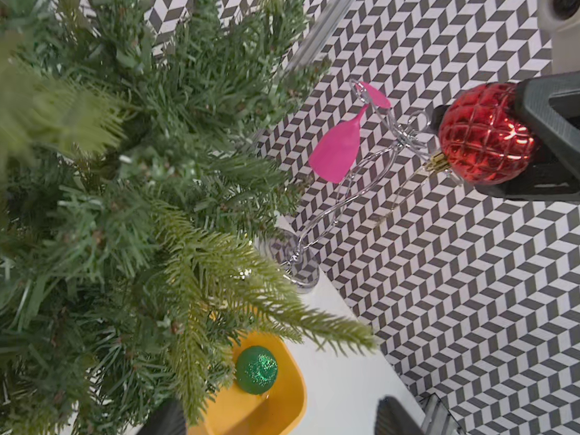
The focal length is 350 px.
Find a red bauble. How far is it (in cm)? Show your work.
Location: (487, 143)
Edge pixels: (468, 91), (502, 182)
Size in the image = √((502 − 468)² + (182 − 91)²) = 97 px
Physical size ≈ 5.2 cm
Distance from the camera = focal length × physical size / size in the image = 350 × 5.2 / 97 = 18.8 cm
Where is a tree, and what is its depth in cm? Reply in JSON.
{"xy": [72, 304], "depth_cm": 18.5}
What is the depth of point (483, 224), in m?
0.648
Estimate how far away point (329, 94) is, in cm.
79.7
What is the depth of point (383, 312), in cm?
76.9
